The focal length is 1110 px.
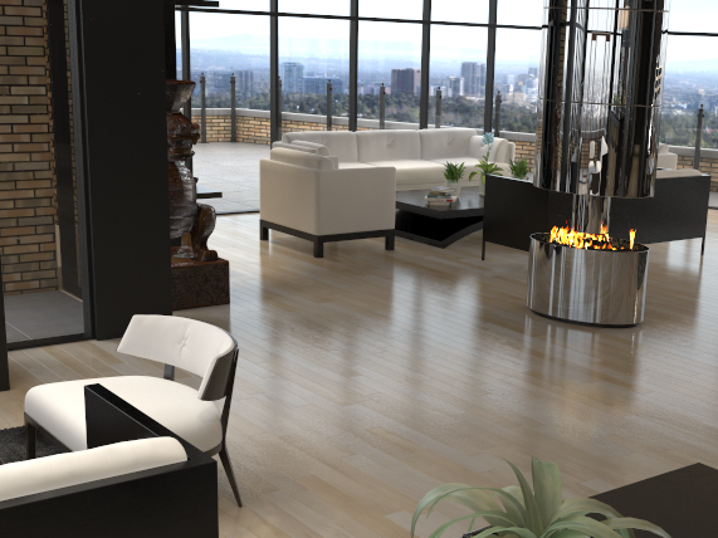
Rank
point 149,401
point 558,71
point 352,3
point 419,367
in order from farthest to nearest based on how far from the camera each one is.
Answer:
point 352,3 > point 558,71 > point 419,367 > point 149,401

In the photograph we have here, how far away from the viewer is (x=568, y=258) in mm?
7405

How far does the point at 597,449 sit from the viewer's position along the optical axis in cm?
513

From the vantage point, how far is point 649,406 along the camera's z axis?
18.9 feet

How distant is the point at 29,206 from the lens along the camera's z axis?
21.8 ft

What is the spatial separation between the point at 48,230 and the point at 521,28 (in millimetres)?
8267

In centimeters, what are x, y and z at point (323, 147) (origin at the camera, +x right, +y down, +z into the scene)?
(-34, -120, 1124)

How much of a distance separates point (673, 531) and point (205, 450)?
2.73 metres

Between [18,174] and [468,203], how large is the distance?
16.4ft

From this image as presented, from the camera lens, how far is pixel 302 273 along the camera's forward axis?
8958 millimetres

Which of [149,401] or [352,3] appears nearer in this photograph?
[149,401]

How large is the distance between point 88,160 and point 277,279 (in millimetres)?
2344

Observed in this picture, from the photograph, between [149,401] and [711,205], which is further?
[711,205]

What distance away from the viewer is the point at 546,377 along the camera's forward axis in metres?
6.26

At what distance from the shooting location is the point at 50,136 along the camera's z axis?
6634mm

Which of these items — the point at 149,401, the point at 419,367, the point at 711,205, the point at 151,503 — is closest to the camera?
the point at 151,503

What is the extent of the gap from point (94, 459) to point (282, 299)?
5206 millimetres

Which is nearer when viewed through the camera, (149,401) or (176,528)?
(176,528)

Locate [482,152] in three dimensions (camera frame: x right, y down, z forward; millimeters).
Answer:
(1416, -1331, 12751)

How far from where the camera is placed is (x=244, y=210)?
1195 cm

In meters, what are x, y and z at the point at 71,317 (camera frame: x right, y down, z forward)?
(-1.72, 0.30, 6.88)

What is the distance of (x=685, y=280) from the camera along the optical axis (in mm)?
8970

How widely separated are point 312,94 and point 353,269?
357cm
